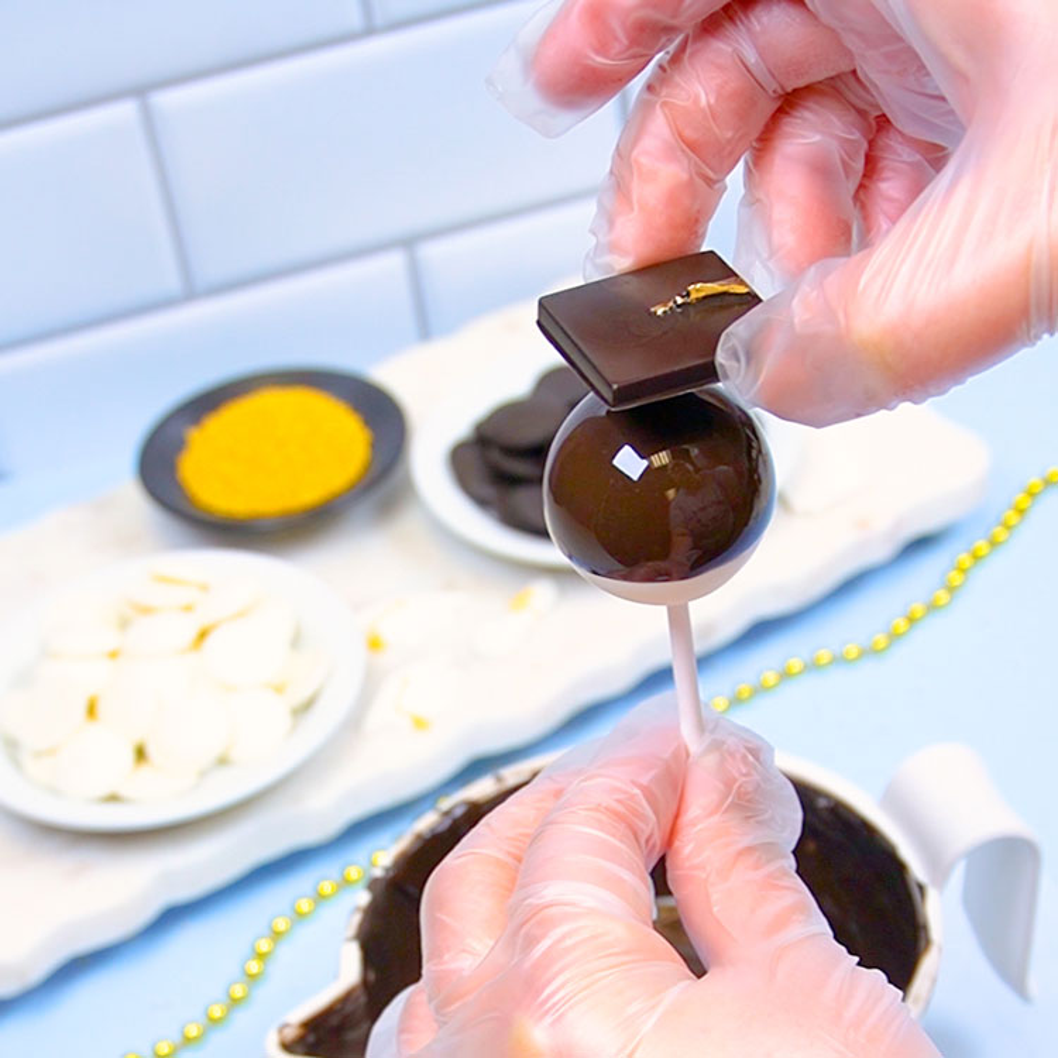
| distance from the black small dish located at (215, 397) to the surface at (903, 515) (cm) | 22 |
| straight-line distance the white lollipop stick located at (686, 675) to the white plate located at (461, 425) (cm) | 27 |
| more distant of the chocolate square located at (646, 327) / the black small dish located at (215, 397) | black small dish |
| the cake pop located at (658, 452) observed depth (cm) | 41 |
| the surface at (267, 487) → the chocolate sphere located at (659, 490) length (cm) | 30 |
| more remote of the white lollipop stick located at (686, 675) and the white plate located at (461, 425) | white plate |
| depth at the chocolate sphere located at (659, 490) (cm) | 41 |
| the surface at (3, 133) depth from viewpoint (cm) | 70 |
